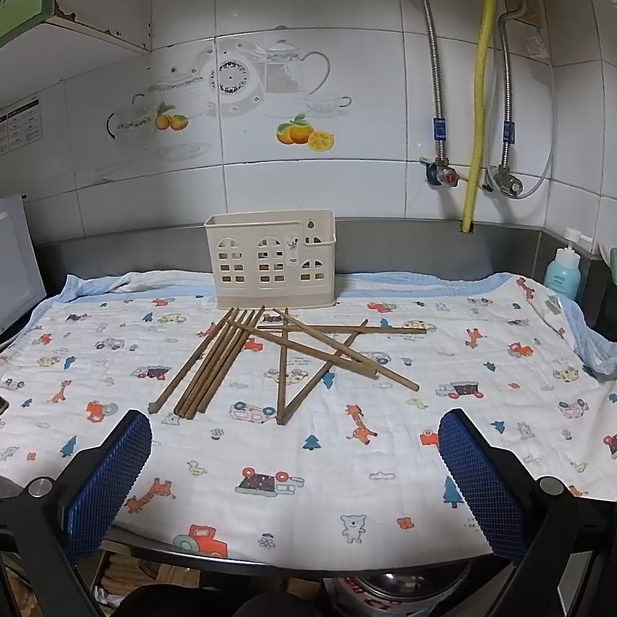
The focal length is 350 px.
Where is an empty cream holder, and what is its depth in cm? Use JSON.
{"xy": [271, 258], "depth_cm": 52.2}
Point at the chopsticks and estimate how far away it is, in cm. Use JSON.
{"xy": [284, 367], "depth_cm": 42.4}
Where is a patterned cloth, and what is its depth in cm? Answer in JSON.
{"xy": [350, 475], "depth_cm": 28.6}
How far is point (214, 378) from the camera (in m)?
0.413
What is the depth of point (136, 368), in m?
0.435
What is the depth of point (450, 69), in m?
0.475
